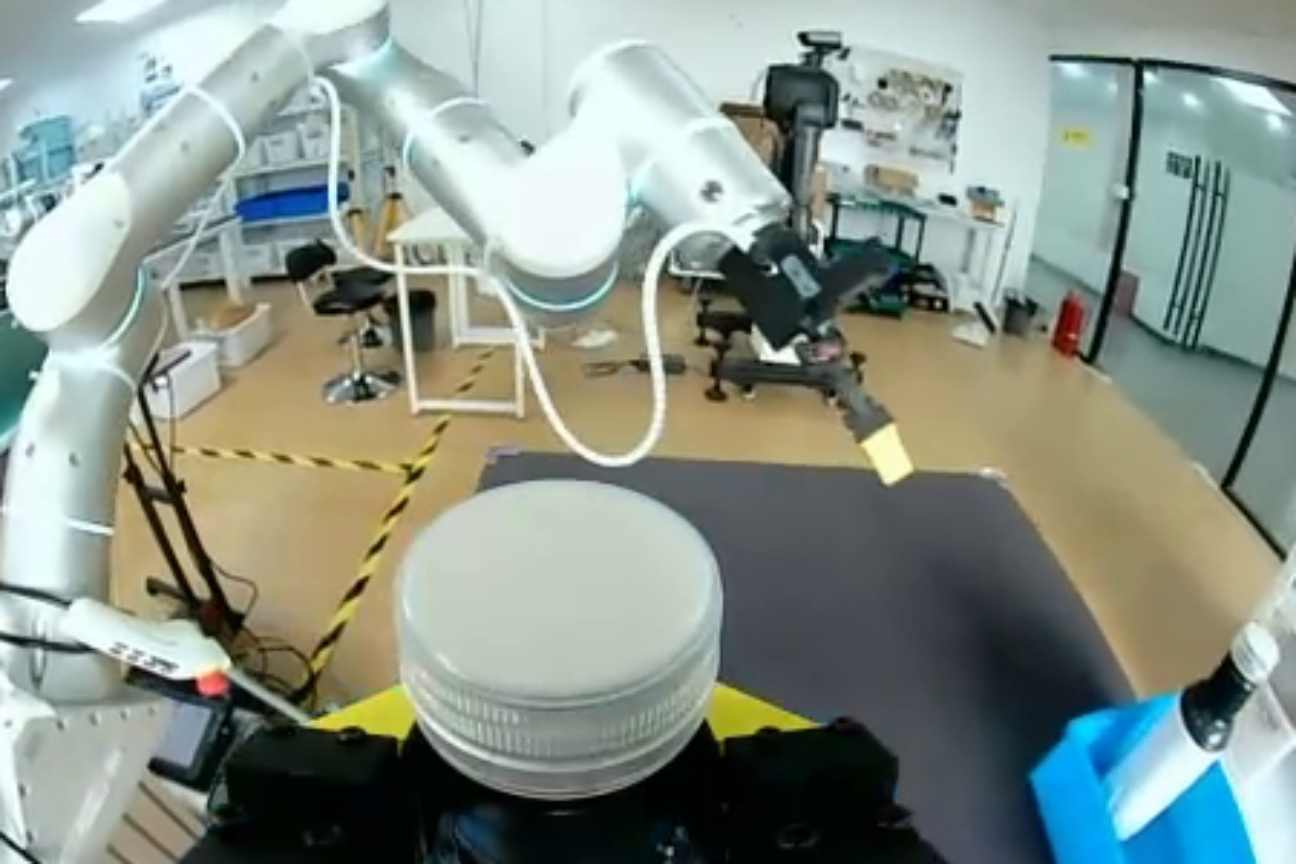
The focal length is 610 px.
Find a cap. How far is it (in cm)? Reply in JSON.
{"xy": [560, 626], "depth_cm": 7.5}
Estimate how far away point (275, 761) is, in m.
0.072
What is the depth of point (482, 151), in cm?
48.0
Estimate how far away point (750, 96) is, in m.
3.502
